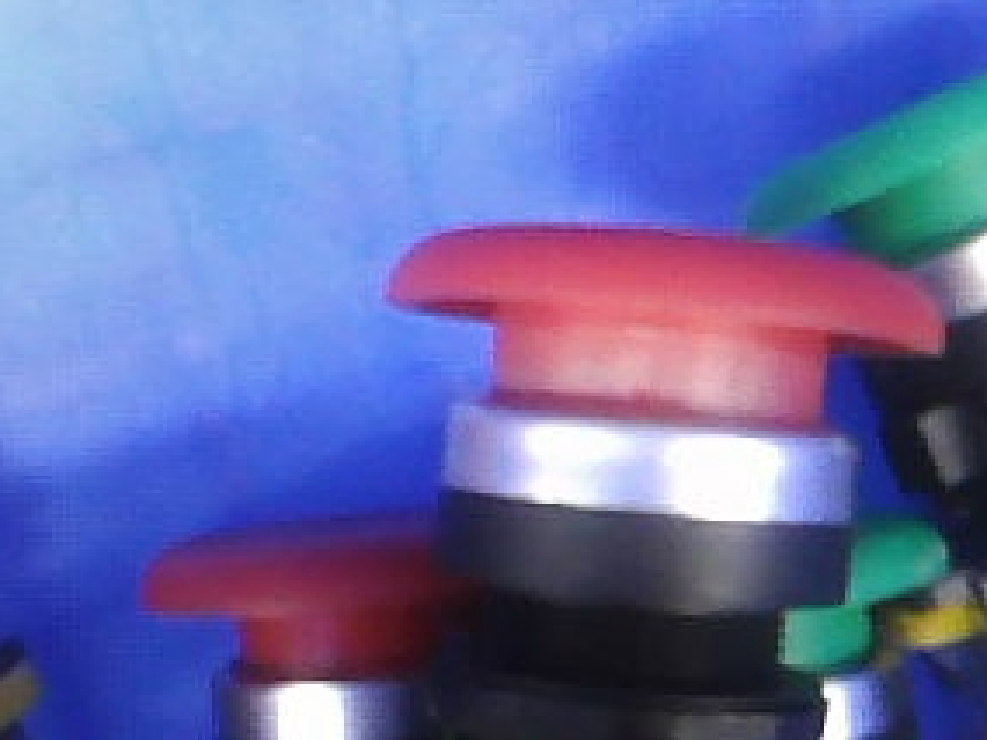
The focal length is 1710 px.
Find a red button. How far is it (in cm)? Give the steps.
Location: (655, 324)
Edges: (430, 311), (940, 341)
Apparent span = sqrt((940 - 430)**2 + (341 - 311)**2) = 511 px
Actual span ~ 3.5 cm
Distance = focal length * actual span / apparent span = 1710 * 3.5 / 511 = 11.7 cm
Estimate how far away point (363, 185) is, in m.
0.160
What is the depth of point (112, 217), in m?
0.157
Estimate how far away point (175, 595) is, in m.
0.137
